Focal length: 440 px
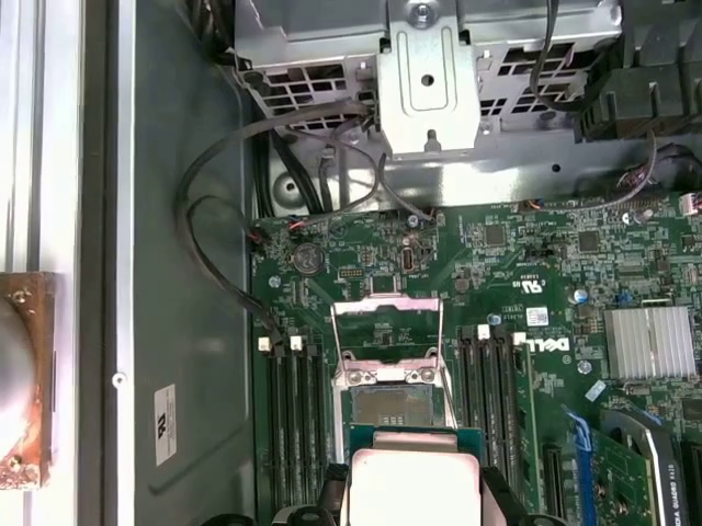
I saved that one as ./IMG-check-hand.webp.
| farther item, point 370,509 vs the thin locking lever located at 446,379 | thin locking lever located at 446,379 |
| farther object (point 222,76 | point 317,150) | point 317,150 |
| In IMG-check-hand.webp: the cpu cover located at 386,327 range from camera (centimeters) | 28.4 |
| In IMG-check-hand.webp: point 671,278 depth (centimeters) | 26.8 |
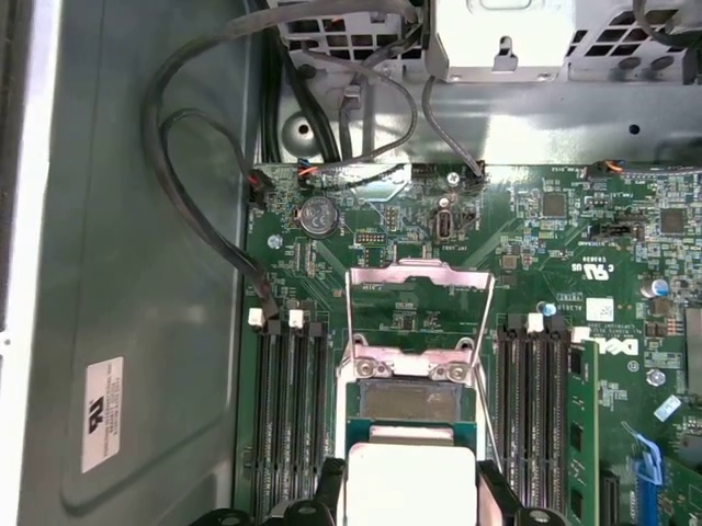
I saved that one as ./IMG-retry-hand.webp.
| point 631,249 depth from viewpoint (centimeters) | 22.0 |
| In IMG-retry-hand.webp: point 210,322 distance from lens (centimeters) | 20.2 |
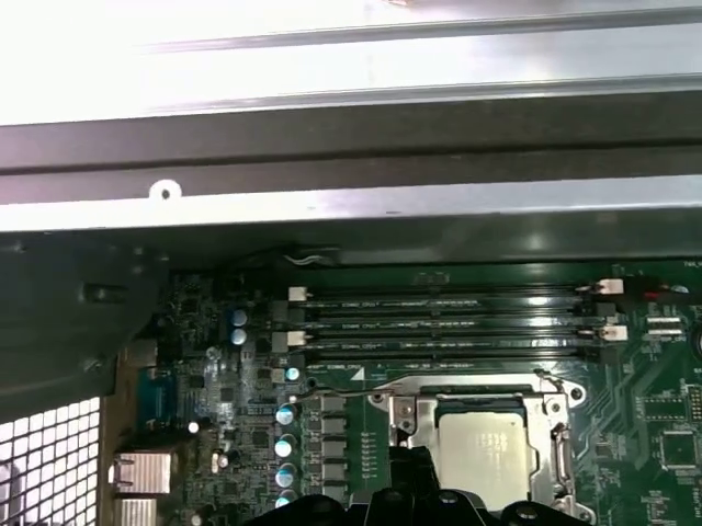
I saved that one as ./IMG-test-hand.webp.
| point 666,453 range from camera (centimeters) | 20.0 |
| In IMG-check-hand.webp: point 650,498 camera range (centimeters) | 19.7 |
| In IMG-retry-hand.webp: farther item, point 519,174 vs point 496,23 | point 519,174 |
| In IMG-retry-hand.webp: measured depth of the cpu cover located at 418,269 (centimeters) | 17.8 |
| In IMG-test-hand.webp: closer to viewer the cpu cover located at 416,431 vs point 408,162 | point 408,162 |
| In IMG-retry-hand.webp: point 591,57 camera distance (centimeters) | 23.5 |
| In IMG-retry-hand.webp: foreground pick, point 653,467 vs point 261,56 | point 653,467 |
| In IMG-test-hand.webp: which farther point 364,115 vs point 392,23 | point 392,23 |
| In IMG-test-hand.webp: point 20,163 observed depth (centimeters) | 7.4 |
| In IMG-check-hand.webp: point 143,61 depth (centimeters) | 16.3 |
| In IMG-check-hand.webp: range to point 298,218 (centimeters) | 29.5 |
